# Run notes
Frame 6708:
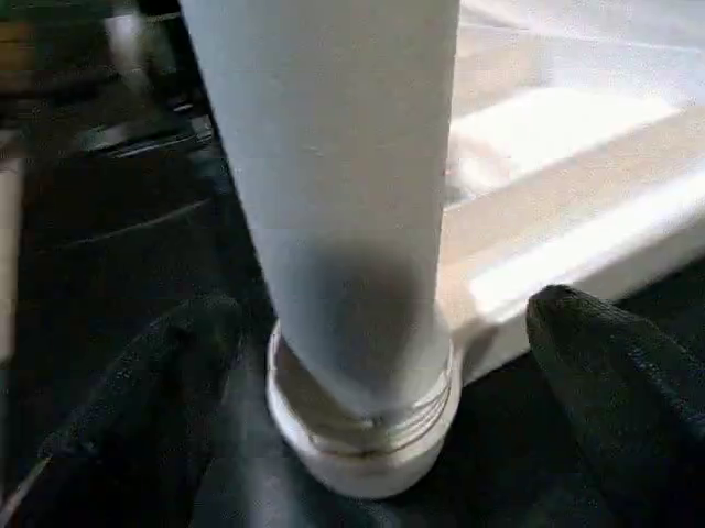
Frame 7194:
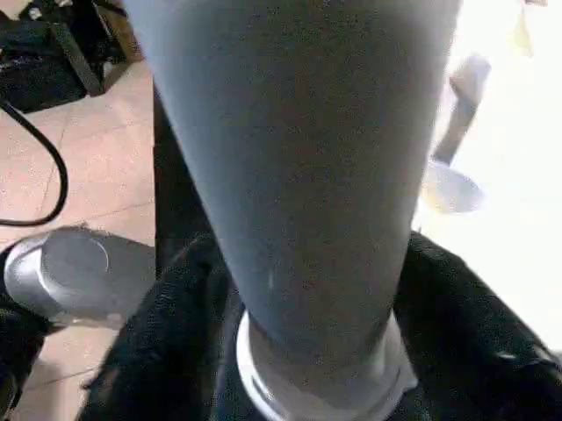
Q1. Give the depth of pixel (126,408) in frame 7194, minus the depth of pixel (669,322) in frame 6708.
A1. -11.0 cm.

